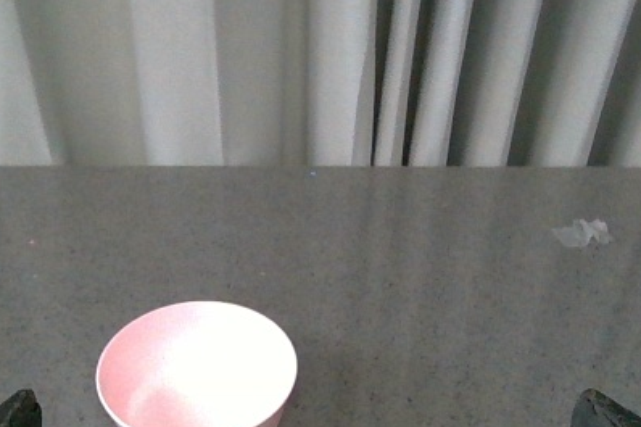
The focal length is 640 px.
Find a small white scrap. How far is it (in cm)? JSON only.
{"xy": [583, 234], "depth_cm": 59.6}
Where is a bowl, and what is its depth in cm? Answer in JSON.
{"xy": [197, 385], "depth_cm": 43.2}
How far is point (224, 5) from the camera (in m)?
0.616
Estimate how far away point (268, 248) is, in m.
0.576
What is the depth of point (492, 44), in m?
0.630
